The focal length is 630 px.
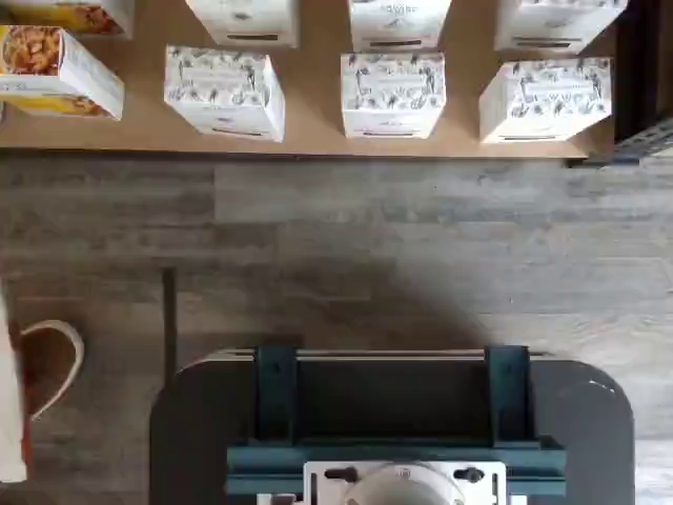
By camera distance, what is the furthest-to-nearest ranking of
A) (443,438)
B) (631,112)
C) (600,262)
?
(600,262) → (631,112) → (443,438)

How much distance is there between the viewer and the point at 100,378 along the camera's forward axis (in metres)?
1.003

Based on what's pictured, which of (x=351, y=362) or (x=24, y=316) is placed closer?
(x=351, y=362)

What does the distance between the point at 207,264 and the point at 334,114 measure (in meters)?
0.307

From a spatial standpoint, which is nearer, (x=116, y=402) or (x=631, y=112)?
(x=631, y=112)

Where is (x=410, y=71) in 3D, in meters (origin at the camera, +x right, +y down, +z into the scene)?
(0.076, -0.225, 0.742)

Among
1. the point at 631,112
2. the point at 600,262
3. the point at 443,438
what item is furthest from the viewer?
the point at 600,262

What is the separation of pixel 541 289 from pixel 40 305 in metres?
0.784

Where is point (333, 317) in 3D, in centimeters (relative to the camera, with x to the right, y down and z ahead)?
(-1.8, 8.3, 99.3)

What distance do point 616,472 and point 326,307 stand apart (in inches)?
19.16

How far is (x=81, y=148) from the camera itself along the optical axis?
943 millimetres

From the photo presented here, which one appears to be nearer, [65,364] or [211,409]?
[211,409]

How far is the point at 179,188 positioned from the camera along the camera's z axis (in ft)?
3.289

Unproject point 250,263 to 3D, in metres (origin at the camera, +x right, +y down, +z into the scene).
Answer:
(-0.149, -0.001, 0.997)

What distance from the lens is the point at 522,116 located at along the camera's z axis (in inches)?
29.22

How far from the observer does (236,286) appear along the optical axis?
3.274 ft

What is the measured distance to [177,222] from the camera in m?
1.002

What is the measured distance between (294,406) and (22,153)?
2.235 ft

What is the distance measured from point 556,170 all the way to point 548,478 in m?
0.551

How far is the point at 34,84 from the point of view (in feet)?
2.514

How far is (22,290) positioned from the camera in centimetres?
100.8

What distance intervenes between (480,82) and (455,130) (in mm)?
77

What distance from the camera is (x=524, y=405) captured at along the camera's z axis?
0.604m
